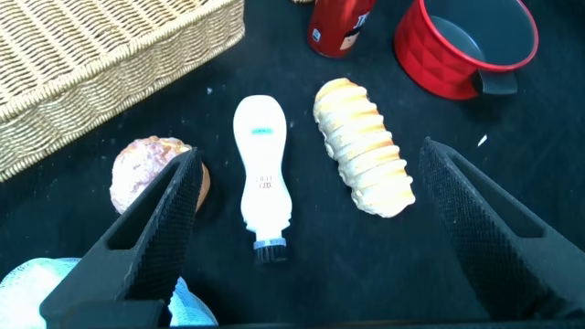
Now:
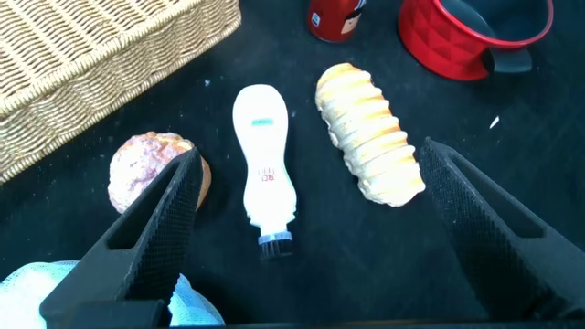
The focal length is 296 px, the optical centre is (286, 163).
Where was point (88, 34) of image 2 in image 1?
[96, 38]
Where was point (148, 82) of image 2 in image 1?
[152, 88]
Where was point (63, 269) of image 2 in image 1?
[67, 265]
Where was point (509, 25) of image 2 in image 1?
[498, 49]
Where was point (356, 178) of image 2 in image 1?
[350, 189]
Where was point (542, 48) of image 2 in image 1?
[528, 74]
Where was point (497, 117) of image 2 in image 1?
[485, 136]
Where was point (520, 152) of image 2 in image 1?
[506, 169]
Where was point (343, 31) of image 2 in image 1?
[342, 47]
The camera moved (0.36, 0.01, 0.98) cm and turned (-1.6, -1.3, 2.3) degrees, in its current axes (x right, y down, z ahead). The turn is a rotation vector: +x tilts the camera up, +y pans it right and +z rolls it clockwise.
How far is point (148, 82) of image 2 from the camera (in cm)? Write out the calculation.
Match in image 1: (152, 88)
Lens distortion: small
With the camera's turn undone = (152, 88) rotated by (1.6, 1.3, -2.3) degrees = (156, 85)
Parallax in x = 156 - 148 = 8 px, too small to triangulate
Depth by eye ≈ 27.8 cm
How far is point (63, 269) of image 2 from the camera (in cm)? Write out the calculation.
Match in image 1: (67, 265)
Lens distortion: small
With the camera's turn undone = (67, 265) rotated by (1.6, 1.3, -2.3) degrees = (83, 263)
Parallax in x = 83 - 63 = 20 px
Pixels from centre = 83 - 286 = -203 px
Depth = (focal length · move right - pixels from centre · move ahead) / parallax = (296 · 0.36 - (-203) · 0.98) / 20 = (106.56 - (-198.94)) / 20 = 305.5 / 20 = 15.3 cm
